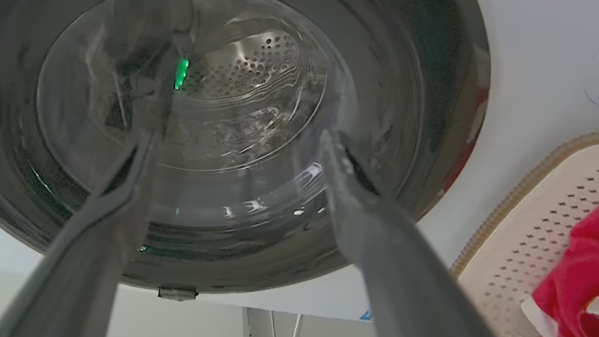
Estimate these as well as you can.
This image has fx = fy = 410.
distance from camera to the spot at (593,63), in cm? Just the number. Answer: 43.8
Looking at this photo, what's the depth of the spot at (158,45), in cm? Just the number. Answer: 36.0
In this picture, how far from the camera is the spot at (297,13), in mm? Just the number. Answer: 323
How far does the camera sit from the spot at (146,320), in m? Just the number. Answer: 1.314
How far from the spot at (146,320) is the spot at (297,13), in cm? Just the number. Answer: 126.5
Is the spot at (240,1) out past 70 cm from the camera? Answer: Nope
